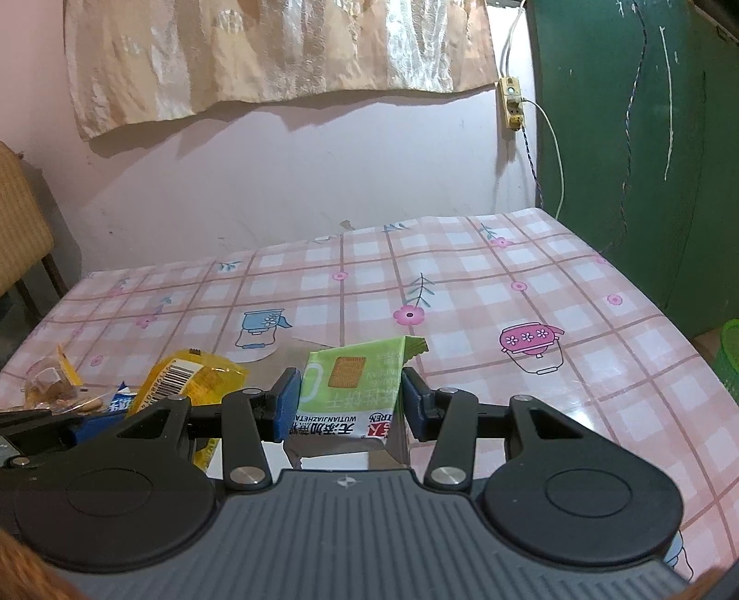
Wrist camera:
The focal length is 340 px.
The range from the camera to the point at column 558, row 100 is 68.6 cm.
From the lens, the point at column 91, row 286 is about 49.1 cm away.
The vector from the point at column 91, row 286 to the point at column 558, row 100 has a length of 116.1 cm.
